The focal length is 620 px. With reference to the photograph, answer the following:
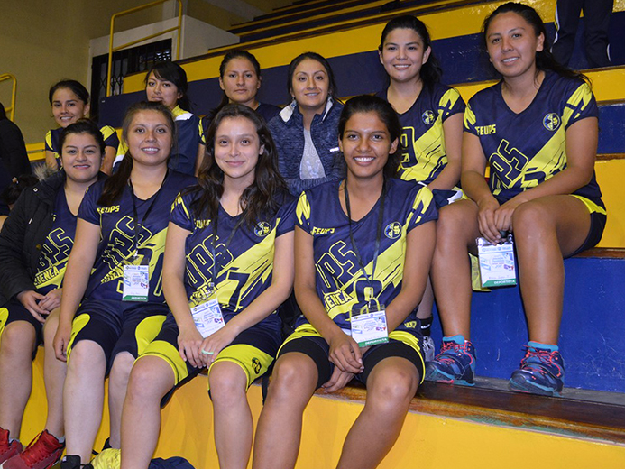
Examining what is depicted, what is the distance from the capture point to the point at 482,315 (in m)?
1.98

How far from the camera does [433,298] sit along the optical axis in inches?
79.2

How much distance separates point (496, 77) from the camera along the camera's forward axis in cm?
339

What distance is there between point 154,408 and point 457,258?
0.96 metres

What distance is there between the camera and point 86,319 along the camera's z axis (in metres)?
2.02

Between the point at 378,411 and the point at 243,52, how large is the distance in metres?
2.00

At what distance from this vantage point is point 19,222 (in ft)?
8.34

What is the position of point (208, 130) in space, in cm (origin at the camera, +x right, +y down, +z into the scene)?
(-35, -35, 208)

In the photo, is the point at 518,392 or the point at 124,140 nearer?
the point at 518,392

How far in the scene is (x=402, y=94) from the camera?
2.34m

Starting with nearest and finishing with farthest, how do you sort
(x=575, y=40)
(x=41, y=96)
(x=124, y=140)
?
(x=124, y=140)
(x=575, y=40)
(x=41, y=96)

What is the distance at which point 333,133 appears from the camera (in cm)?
240

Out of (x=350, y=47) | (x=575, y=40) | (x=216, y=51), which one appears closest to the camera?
(x=575, y=40)

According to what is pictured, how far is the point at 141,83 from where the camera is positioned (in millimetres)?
6280

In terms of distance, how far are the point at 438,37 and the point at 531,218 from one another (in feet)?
10.6

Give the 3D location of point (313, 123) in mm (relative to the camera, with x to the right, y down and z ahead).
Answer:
(3, -437, 2443)

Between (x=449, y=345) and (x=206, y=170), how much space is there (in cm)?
95

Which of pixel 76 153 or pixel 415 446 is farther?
pixel 76 153

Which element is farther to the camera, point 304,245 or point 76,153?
point 76,153

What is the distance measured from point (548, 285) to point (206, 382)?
1.03m

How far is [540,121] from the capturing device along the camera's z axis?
1984 mm

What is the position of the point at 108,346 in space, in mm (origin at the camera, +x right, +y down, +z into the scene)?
(-649, 357, 1959)

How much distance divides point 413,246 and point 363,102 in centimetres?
48
